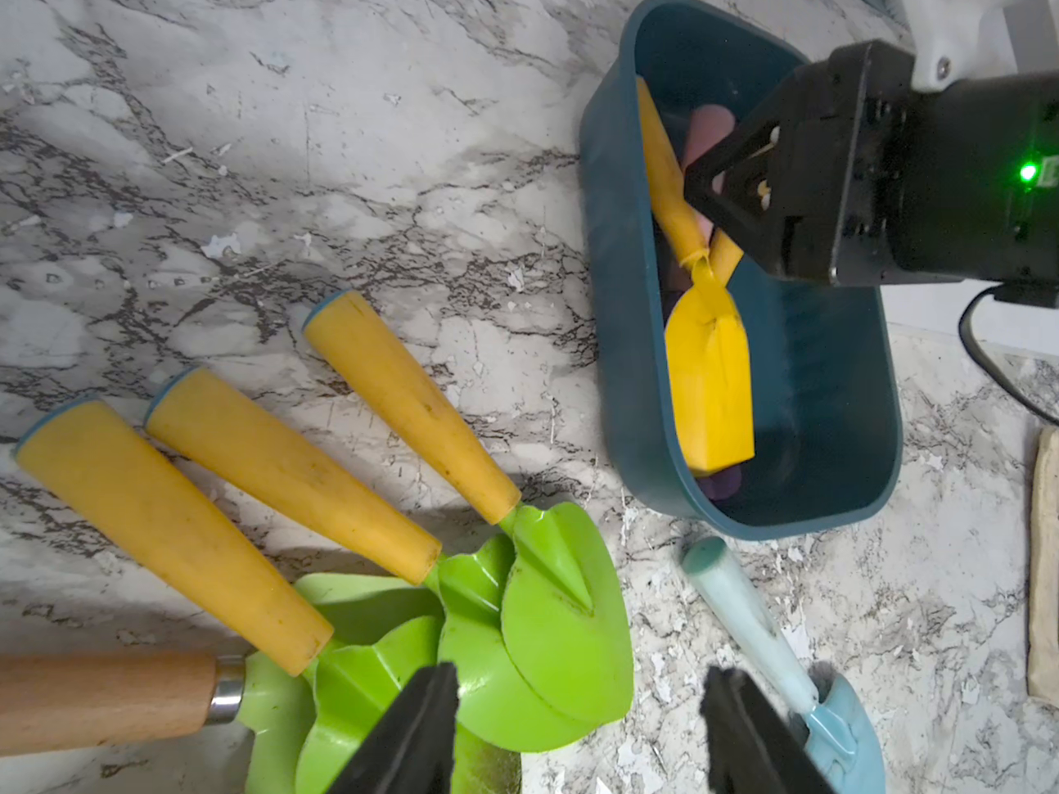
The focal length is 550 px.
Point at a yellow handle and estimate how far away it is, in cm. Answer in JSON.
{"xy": [350, 336], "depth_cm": 20.1}
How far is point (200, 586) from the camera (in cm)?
16.5
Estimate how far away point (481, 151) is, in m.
0.27
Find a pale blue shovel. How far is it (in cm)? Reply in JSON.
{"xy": [841, 746], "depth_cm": 30.6}
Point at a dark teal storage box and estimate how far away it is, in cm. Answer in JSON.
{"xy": [819, 476], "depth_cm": 31.3}
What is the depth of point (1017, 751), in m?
0.42
